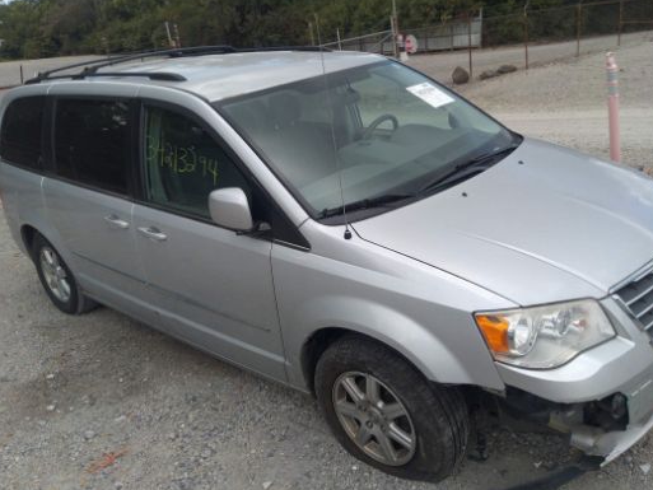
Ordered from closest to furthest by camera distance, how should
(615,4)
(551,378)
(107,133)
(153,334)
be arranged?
(551,378) < (107,133) < (153,334) < (615,4)

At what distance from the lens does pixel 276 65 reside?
3703mm

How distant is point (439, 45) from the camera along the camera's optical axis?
1215 inches

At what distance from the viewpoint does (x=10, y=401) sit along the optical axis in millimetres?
4039

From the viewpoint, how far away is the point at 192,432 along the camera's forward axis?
3469mm

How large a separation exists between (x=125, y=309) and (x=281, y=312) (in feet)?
5.45

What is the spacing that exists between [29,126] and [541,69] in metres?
15.8

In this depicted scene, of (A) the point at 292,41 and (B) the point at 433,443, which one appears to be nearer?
(B) the point at 433,443

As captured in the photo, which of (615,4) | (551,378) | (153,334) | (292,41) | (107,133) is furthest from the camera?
(292,41)

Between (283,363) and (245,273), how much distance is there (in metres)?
0.49

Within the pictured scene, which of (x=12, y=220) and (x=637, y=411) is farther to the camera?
(x=12, y=220)

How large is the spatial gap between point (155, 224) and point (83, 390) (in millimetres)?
1300

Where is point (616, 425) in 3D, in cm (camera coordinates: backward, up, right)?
(-232, -67, 107)

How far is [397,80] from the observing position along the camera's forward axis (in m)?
3.93

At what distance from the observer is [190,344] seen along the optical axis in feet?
12.5

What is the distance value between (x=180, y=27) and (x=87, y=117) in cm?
4748

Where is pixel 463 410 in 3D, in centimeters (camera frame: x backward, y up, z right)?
(-260, -68, 57)

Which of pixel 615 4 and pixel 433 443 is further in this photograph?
pixel 615 4

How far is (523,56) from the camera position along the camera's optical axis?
23720mm

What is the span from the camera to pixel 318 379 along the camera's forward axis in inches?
116

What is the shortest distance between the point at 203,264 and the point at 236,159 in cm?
60

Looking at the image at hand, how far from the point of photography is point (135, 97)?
3.60 meters

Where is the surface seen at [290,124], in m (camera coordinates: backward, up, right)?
(-3.25, 0.61, -0.18)
